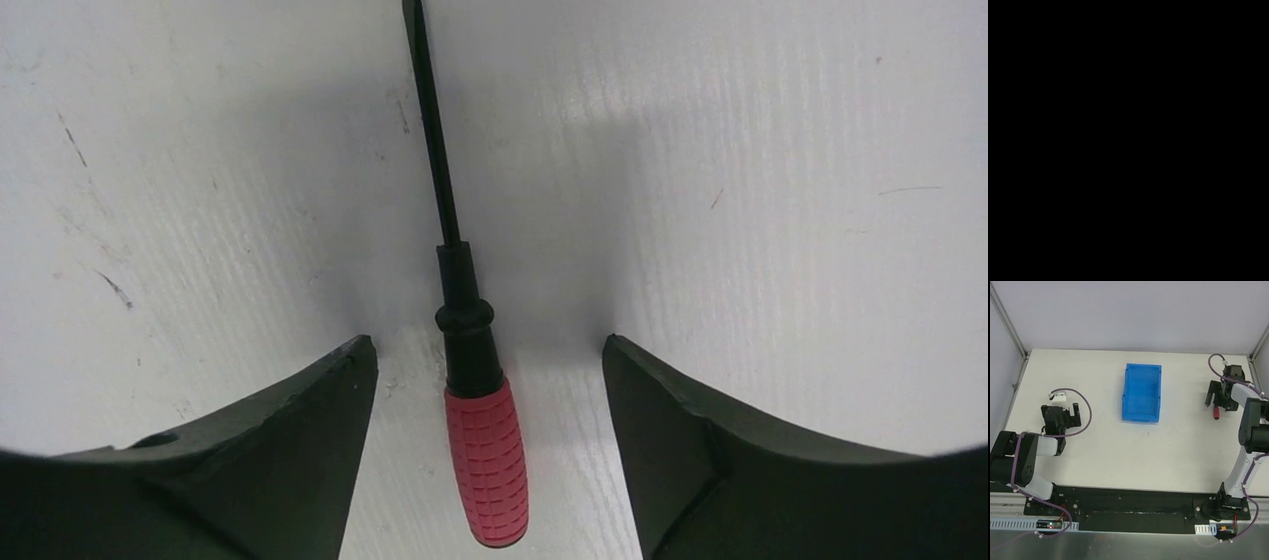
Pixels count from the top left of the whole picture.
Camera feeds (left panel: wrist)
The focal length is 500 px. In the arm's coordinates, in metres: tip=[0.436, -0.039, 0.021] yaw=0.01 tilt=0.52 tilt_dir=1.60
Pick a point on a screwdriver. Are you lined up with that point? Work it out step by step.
Screwdriver: pixel (484, 461)
Spot straight below the gripper: (490, 345)
Error right in the image ≈ -0.001 m
Error up in the image ≈ -0.030 m
Image right, in the arm's axes = (cos(yaw), sin(yaw)) = (cos(0.01), sin(0.01)) = (1.000, 0.010)
Image up, in the arm's axes = (-sin(yaw), cos(yaw)) = (-0.010, 1.000)
Move = error right × image right + error up × image up = -0.001 × (1.000, 0.010) + (-0.030) × (-0.010, 1.000) = (-0.001, -0.030) m
New position = tip + move = (0.436, -0.039) + (-0.001, -0.030) = (0.435, -0.069) m
Length of the move = √((-0.001)² + (-0.030)²) = 0.030 m
Lined up (within 0.02 m)? 0.030 ≥ 0.02, so no
